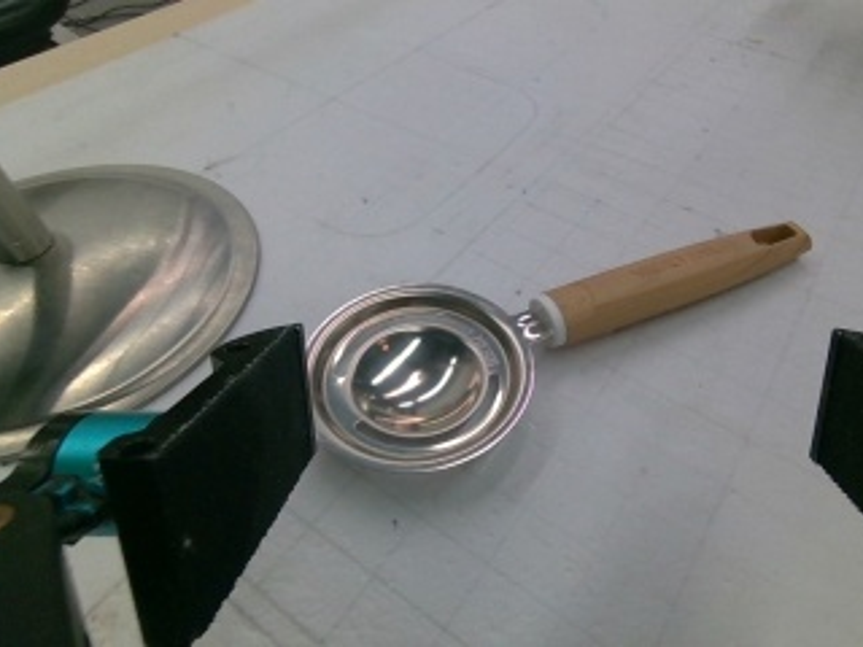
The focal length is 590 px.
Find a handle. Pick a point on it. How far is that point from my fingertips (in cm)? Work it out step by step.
Where the fingertips would meet: at (554, 362), depth ≈ 11.4 cm
Handle: at (613, 300), depth ≈ 20.0 cm
Forward = object depth − fingertip depth = 20.0 − 11.4 = 8.6 cm
Right of the fingertips ≈ 2.8 cm
Down from the fingertips ≈ -1.5 cm
Total distance = √(forward² + right² + down²) = √(8.6² + 2.8² + (-1.5)²) = 9.2 cm
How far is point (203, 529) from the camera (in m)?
0.068
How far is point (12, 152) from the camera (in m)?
0.272
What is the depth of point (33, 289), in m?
0.204
